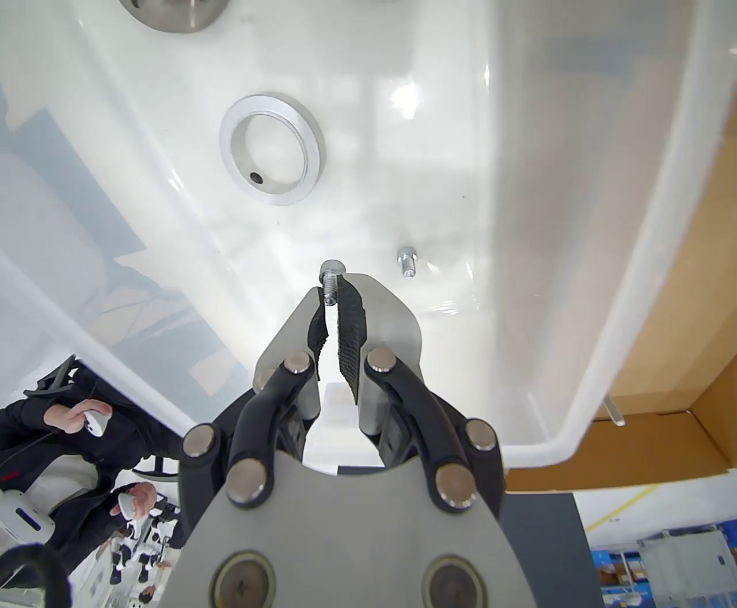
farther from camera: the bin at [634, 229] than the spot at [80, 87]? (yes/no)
No

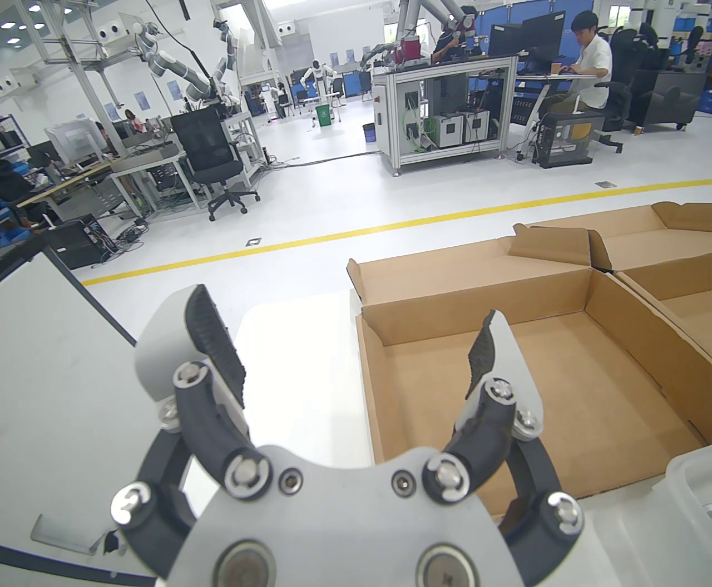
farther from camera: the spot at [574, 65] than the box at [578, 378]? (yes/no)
Yes

